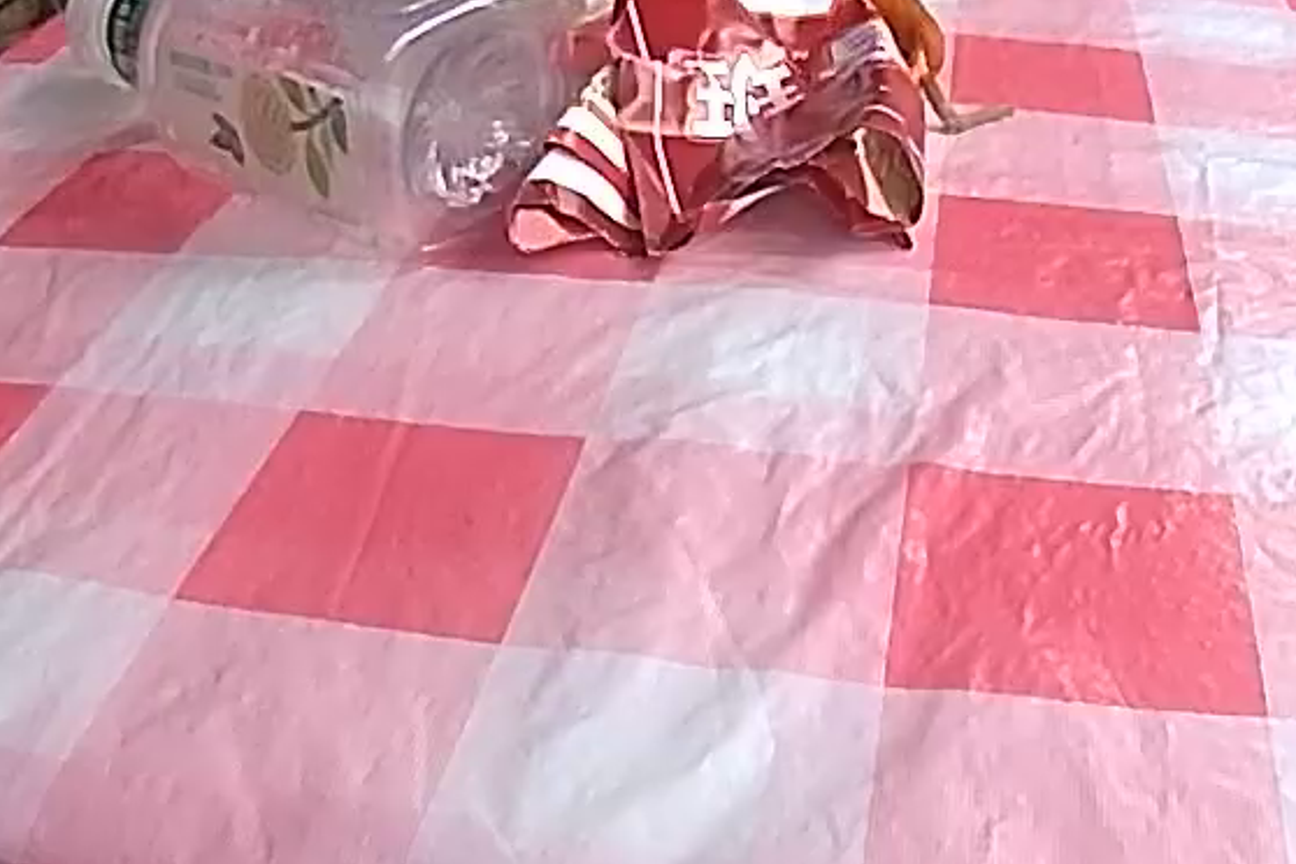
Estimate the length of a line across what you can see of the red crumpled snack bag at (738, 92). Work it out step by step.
True size ~ 7.8 cm
Endpoints: (595, 69), (932, 123)
Size in pixels = sqrt((932 - 595)**2 + (123 - 69)**2) = 341 px
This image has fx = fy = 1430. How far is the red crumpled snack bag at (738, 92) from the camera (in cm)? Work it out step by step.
Depth = focal length * true size / size in pixels = 1430 * 7.8 / 341 = 32.7 cm
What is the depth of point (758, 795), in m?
0.188
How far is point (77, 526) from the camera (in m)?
0.229
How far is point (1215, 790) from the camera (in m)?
0.187
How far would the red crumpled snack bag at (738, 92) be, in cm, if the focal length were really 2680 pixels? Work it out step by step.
Depth = focal length * true size / size in pixels = 2680 * 7.8 / 341 = 61.3 cm
